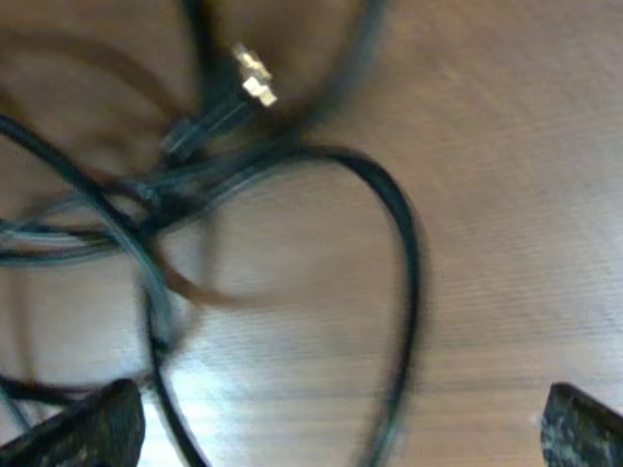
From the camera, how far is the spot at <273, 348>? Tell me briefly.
Around 193 mm.
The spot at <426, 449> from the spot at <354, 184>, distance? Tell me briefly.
My estimate is 114 mm.
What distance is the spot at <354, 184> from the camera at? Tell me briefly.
Looks like 159 mm.
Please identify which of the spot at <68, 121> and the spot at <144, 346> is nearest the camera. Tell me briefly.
The spot at <68, 121>, I think.
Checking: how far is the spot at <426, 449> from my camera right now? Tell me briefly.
About 193 mm from the camera.
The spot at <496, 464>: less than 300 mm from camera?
yes
